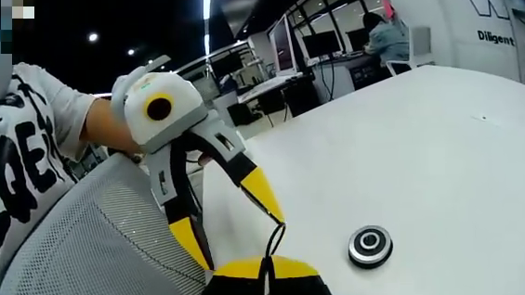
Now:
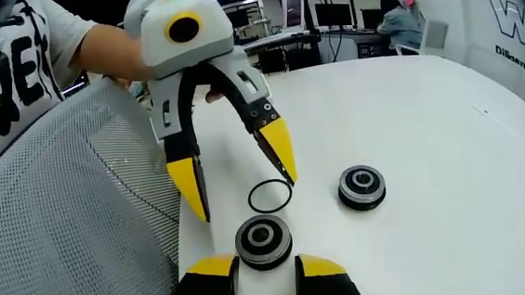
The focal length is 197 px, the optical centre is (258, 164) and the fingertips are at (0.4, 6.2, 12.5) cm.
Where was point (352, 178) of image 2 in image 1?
[360, 240]
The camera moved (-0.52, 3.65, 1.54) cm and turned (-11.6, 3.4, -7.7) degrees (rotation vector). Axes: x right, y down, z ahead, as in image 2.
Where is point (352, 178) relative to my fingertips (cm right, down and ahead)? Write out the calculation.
Same point in image 1: (360, 240)
Lens distortion: too large to triangulate
Depth by eye ≈ 15.3 cm
Right of the camera ≈ 8.0 cm
Down from the camera ≈ 1.2 cm
From the fingertips = (right, down, depth) − fingertips = (8.0, 1.2, 15.3) − (0.4, 6.2, 12.5) = (7.6, -5.0, 2.8) cm
Is that point where the fingertips would close? no
